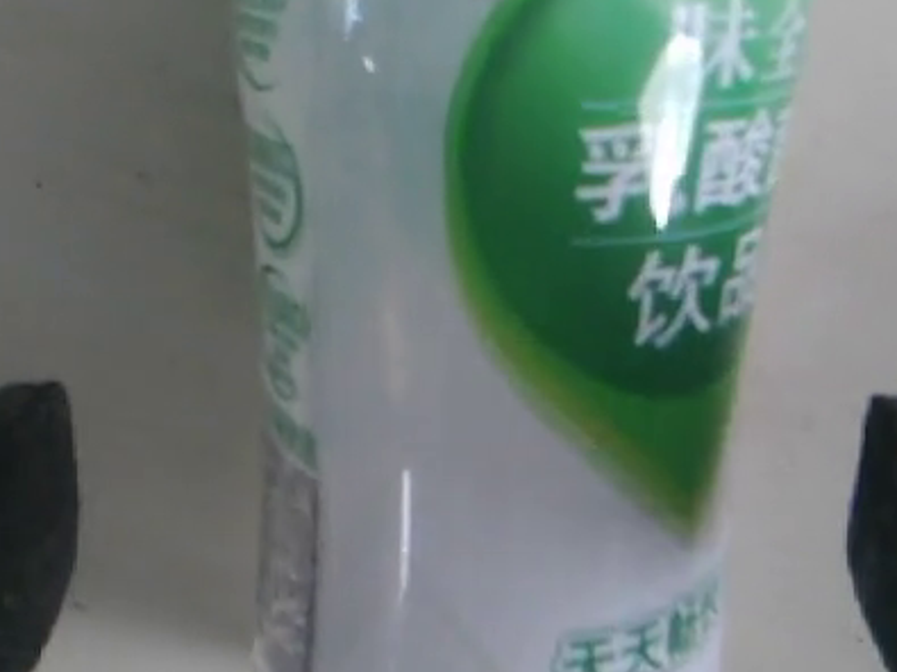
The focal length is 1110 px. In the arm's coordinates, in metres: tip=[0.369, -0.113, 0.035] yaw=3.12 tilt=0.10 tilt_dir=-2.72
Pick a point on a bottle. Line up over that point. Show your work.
Bottle: pixel (496, 250)
Where the gripper would land: (483, 472)
Offset right in the picture ≈ 0.000 m
Offset up in the picture ≈ 0.028 m
Picture right, in the arm's axes = (cos(yaw), sin(yaw)) = (cos(3.12), sin(3.12)) = (-1.000, 0.022)
Picture up, in the arm's axes = (-sin(yaw), cos(yaw)) = (-0.022, -1.000)
Move = offset right × picture right + offset up × picture up = 0.000 × (-1.000, 0.022) + 0.028 × (-0.022, -1.000) = (-0.001, -0.028) m
Target = tip + move = (0.369, -0.113) + (-0.001, -0.028) = (0.368, -0.141) m
Distance to move = √((-0.001)² + (-0.028)²) = 0.028 m
Lined up already (within 0.02 m)? 0.028 ≥ 0.02, so no
